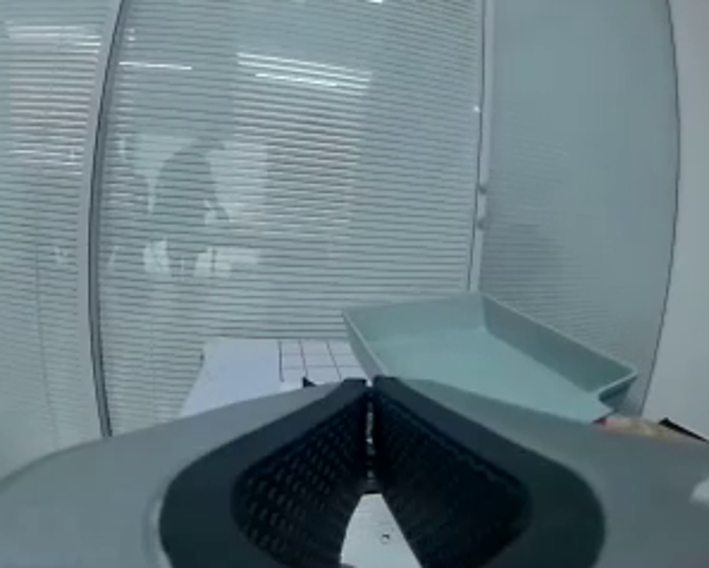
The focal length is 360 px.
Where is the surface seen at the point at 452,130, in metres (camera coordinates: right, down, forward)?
(0.280, -0.435, 0.937)

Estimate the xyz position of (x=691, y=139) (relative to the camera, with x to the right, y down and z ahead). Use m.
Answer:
(1.513, -0.572, 1.137)

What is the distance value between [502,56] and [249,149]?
81.7cm

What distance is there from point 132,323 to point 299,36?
0.878m

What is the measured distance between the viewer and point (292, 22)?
0.780m

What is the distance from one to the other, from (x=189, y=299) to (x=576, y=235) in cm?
122.2

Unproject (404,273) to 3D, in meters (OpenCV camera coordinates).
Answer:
(0.140, -0.028, 1.011)

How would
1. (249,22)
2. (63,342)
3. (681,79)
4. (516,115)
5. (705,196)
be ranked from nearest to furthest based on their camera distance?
1. (249,22)
2. (63,342)
3. (516,115)
4. (681,79)
5. (705,196)

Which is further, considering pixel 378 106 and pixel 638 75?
pixel 638 75

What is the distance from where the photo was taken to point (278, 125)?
0.846 meters

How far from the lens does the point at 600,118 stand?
1.026 metres

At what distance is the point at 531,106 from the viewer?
965mm

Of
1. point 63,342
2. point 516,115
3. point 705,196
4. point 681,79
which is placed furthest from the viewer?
point 705,196

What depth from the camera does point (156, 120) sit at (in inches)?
30.90

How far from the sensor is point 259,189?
878mm

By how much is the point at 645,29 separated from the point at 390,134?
1.293m

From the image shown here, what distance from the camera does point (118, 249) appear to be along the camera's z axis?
846 millimetres

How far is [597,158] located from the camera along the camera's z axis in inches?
41.70

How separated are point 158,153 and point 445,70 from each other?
818 mm

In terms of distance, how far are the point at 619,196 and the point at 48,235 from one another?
5.988 feet

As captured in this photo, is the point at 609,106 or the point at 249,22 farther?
the point at 609,106

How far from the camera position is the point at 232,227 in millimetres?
890
